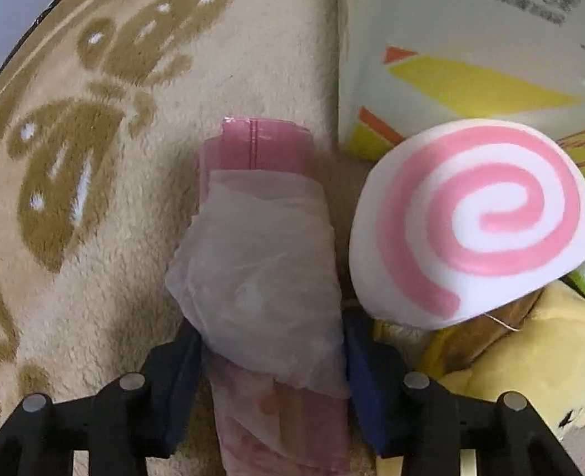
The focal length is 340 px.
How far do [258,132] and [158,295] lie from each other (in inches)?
2.88

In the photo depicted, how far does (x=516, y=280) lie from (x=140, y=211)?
0.137 meters

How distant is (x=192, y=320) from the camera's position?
0.099 meters

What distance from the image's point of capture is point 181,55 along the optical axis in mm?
151

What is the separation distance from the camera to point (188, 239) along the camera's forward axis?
0.105m

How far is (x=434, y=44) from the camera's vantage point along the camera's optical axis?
0.217 ft

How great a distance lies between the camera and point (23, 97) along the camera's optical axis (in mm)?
161

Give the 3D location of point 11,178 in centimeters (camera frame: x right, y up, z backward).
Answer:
(-16.4, 3.4, -14.9)

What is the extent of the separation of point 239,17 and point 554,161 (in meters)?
0.163

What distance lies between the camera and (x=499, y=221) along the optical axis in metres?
0.077

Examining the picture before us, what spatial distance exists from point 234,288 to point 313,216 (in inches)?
1.31

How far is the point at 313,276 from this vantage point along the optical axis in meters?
0.102

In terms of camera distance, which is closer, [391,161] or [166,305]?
[391,161]

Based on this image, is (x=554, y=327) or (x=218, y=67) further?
(x=218, y=67)

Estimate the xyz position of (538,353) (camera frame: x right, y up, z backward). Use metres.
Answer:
(0.080, -0.038, -0.085)

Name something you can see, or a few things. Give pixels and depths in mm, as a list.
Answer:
- yellow dog plush (540, 361): 84 mm
- pink-swirl cushion (474, 221): 77 mm

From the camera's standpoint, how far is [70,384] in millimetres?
117

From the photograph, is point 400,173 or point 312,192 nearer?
point 400,173
